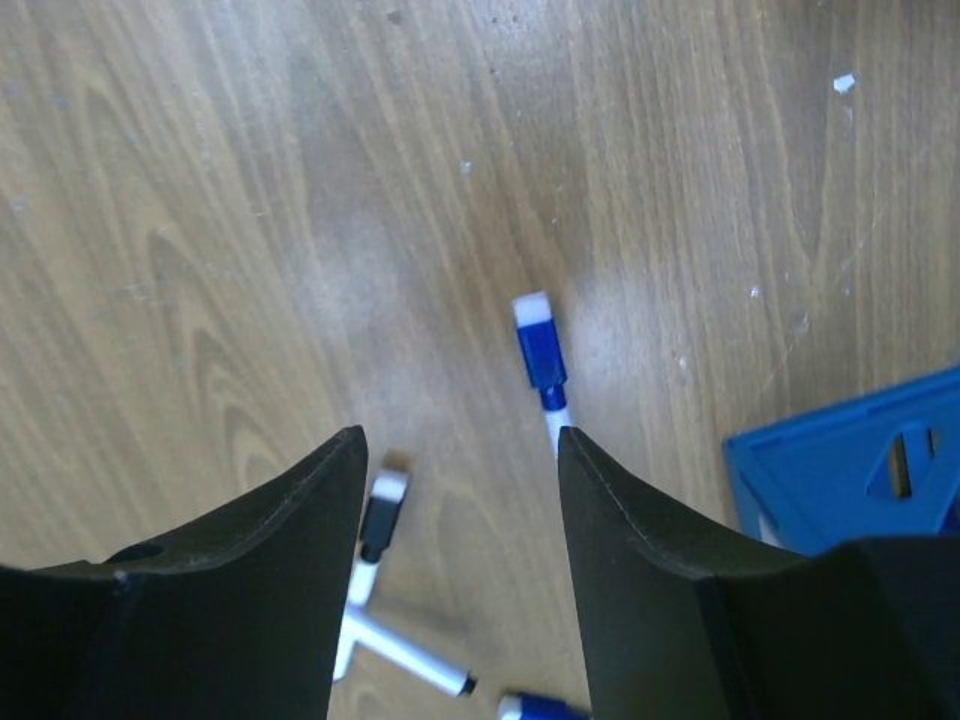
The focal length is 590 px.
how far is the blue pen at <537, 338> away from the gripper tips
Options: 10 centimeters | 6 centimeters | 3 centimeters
6 centimeters
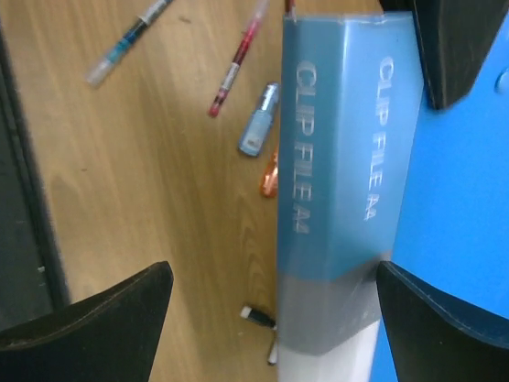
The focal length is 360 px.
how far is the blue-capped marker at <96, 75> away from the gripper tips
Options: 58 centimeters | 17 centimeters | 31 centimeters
31 centimeters
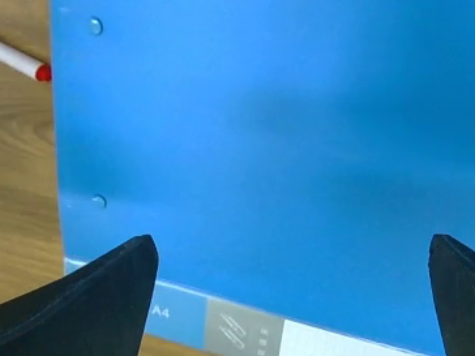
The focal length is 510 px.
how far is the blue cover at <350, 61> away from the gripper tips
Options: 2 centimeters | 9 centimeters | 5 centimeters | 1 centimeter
9 centimeters
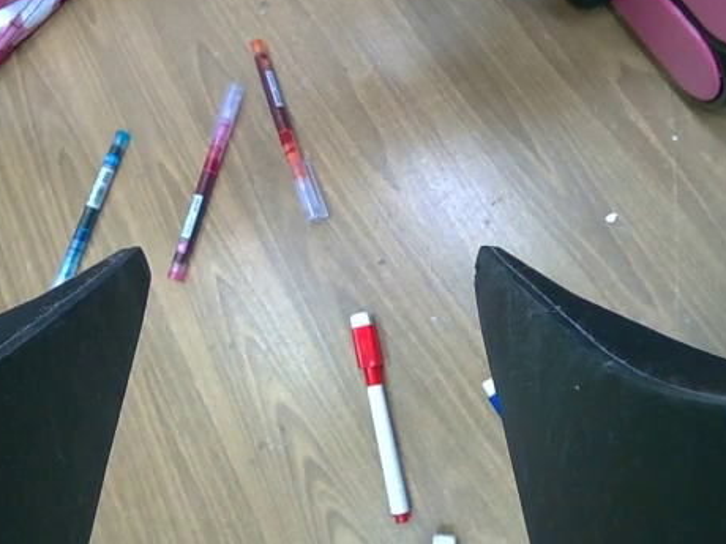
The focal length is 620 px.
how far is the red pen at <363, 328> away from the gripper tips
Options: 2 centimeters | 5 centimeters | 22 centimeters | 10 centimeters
22 centimeters
